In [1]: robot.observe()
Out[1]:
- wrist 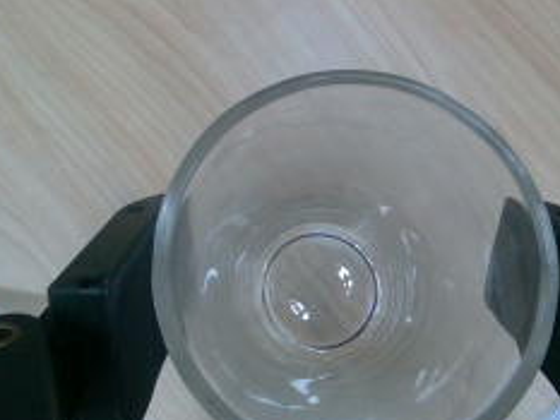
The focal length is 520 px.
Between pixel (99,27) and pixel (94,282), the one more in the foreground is pixel (94,282).
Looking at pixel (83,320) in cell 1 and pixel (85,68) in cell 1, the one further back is pixel (85,68) in cell 1.
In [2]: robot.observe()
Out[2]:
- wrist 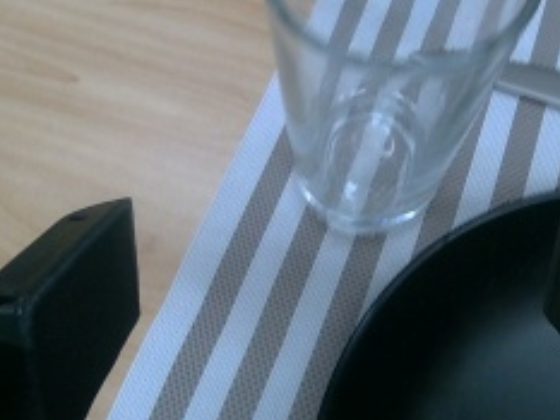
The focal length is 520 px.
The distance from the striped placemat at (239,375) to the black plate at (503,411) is 3.6 inches.
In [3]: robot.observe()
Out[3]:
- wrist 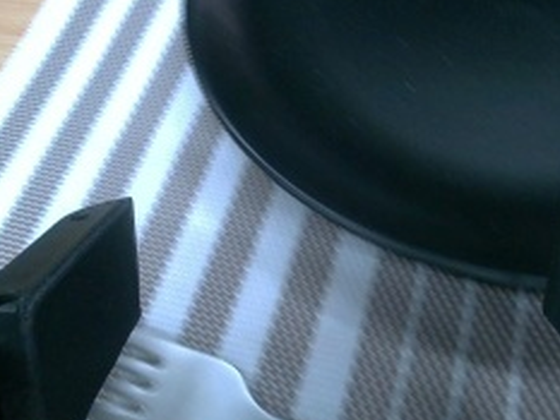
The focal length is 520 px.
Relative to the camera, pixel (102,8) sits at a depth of 8.1 inches.
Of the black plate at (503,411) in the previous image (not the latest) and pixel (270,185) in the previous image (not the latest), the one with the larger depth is pixel (270,185) in the previous image (not the latest).
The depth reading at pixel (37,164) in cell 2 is 9.1 inches.
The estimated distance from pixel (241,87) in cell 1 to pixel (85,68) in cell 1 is 3.0 inches.
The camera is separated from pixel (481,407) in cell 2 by 6.8 inches.
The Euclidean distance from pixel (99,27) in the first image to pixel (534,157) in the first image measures 8.8 inches.
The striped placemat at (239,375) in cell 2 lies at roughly 7.5 inches from the camera.
